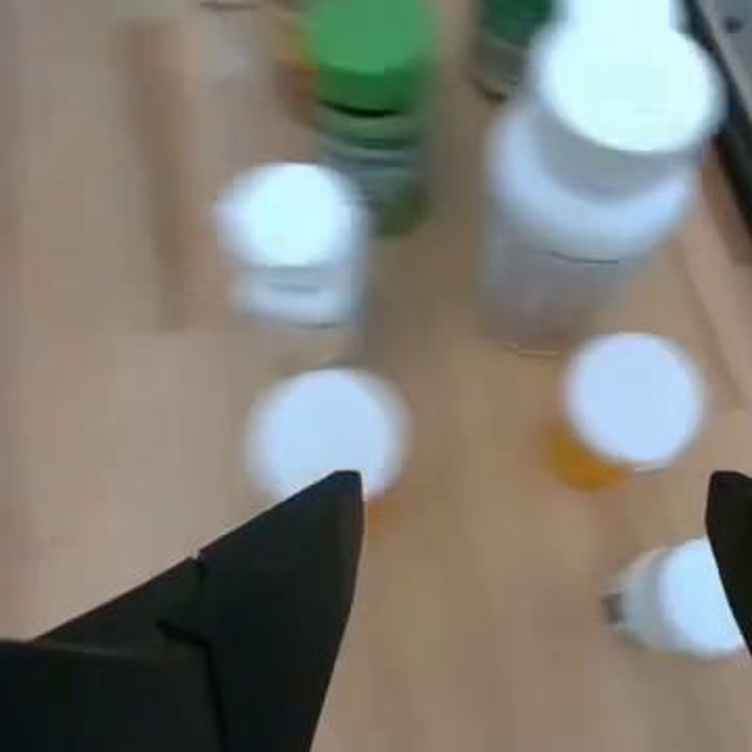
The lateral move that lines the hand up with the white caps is 0.04 m right.
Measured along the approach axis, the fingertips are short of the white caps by 0.11 m.
